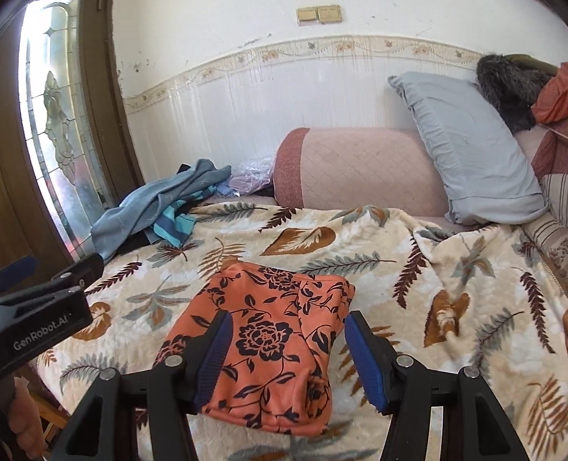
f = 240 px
Tell me if the surface at (132, 145) is nearer to the camera than 80 centimetres. (yes/no)

No.

What is the depth value of the surface at (162, 331)?

35.3 centimetres.

I'd like the distance from the camera to the surface at (143, 209).

59.5 centimetres.

does the camera sit more than 2 centimetres from the surface at (449, 405)
(yes/no)

Yes.

How much is the distance from the surface at (132, 145) to the surface at (229, 289)?

114.4 centimetres.

The surface at (458, 171) vs the surface at (229, 289): how much deeper into the scene is the first?

8.0 centimetres.

What depth would a depth sensor at the camera report for the surface at (299, 72)?

80.0 centimetres.

